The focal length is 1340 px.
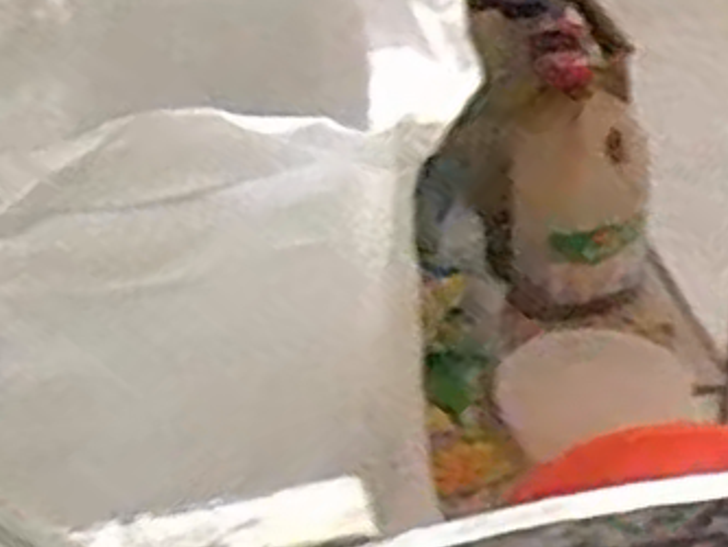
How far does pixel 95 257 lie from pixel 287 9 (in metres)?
0.283

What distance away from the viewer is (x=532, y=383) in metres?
1.352

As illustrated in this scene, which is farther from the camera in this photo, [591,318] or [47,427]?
[591,318]

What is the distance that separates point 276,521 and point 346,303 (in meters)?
0.214

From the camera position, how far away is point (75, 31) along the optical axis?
779 millimetres

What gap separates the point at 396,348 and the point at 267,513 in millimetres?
218

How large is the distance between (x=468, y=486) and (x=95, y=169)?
74.9 cm

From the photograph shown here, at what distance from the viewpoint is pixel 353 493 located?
0.438 metres

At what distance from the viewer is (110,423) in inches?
26.08

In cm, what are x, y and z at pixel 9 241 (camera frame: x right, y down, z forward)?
(-15.8, -1.4, 59.8)

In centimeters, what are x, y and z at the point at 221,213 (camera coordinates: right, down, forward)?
(-6.4, -2.7, 60.5)

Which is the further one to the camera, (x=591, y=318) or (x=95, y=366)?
(x=591, y=318)

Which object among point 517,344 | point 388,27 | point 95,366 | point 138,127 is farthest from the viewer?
point 517,344

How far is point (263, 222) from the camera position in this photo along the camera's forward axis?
1.998ft

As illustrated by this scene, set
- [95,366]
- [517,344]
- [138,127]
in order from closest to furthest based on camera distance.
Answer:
[138,127]
[95,366]
[517,344]

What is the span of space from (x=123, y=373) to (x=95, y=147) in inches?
4.61

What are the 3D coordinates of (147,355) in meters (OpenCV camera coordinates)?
(-0.104, 0.039, 0.642)

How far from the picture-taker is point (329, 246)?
0.616 metres

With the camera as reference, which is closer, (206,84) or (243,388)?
(243,388)

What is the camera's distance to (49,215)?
59.5cm

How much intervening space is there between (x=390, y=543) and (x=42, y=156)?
0.912ft

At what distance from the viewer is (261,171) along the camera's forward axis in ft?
1.943

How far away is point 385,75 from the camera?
2.541 feet
